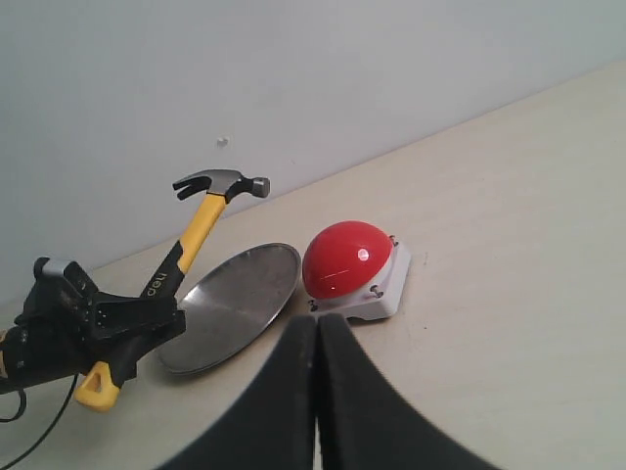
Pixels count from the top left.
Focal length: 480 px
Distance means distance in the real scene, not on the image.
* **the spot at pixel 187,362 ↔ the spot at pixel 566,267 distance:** 15.2 inches
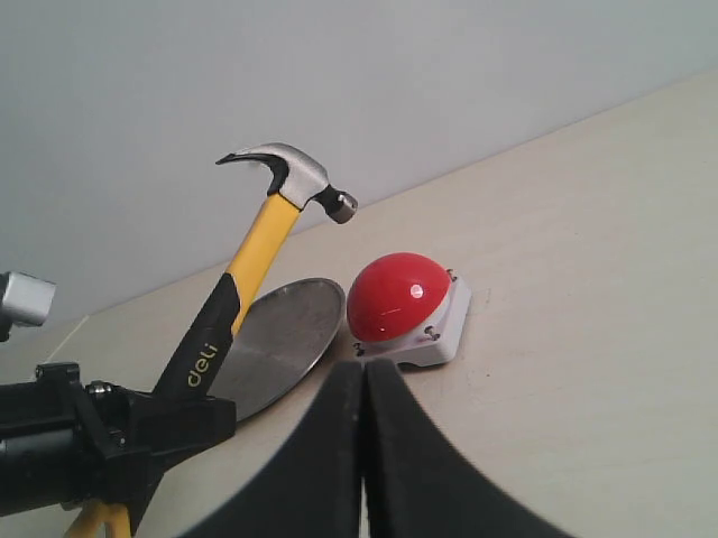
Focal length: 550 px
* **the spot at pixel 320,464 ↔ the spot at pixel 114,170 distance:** 34.1 inches
